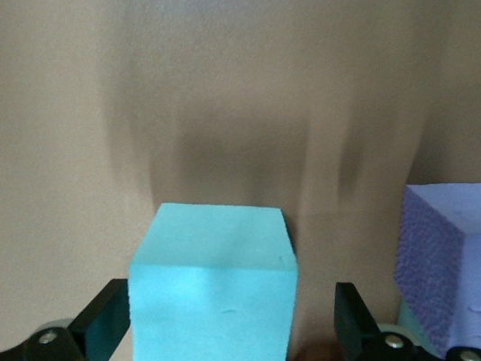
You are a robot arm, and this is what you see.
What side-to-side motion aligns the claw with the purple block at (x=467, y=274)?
right 88 millimetres
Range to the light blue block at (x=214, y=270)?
approximately 121 millimetres
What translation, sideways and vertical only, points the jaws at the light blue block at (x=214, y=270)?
left 4 millimetres, up 30 millimetres
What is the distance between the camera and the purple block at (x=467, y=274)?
approximately 127 millimetres
